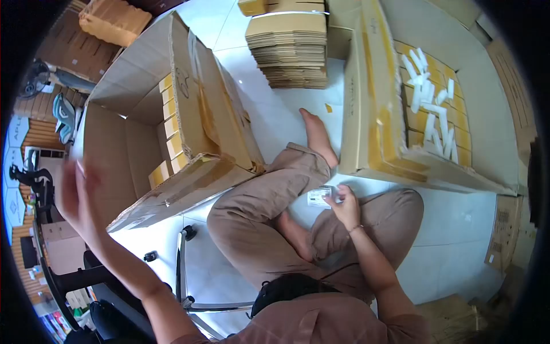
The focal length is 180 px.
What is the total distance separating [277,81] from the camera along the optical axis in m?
0.55

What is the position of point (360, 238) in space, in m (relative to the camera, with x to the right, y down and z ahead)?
(0.228, 0.147, 0.403)

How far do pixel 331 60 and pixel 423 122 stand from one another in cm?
45.0

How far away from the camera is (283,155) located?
0.55 m

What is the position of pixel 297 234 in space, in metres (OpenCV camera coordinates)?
(0.080, 0.166, 0.541)

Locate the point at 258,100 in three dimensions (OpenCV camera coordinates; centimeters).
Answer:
(-5.2, -31.0, 61.8)

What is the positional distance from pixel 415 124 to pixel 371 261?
369 mm

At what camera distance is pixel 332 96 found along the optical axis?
0.57 metres

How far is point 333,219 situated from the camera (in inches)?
21.19

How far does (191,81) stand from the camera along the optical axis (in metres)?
0.26

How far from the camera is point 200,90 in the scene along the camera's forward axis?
0.28m

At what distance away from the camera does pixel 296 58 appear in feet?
1.33

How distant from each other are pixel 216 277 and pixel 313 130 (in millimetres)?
702

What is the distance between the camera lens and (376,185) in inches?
21.51

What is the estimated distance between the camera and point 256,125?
0.61 m

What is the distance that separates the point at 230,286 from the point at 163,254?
39.2cm
